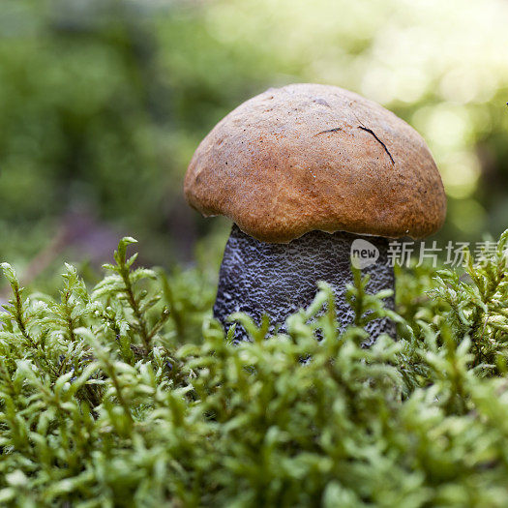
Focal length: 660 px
(1) Is the mushroom seen at 312,198 small enough across to fit a 0.2 m opening?
Solution: Yes.
(2) What depth would a depth sensor at the camera report for the speckled stem seen at 296,277? Use m. Roughly is fine. Digits only.
Solution: 0.20
(3) what is distance between the mushroom seen at 312,198 and the speckled stem seen at 296,277
Use m. Roughly is fine. Digits only.
Solution: 0.03
